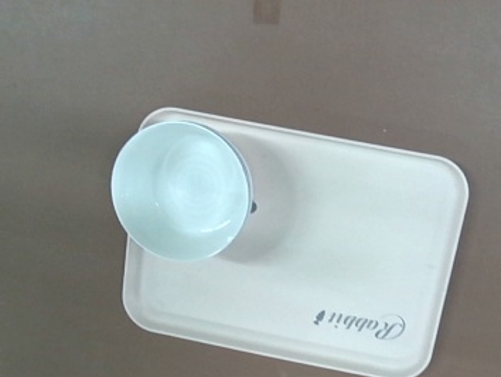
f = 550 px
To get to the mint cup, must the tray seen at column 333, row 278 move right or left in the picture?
left
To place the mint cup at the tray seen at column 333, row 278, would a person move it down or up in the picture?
down
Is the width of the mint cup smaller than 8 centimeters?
no
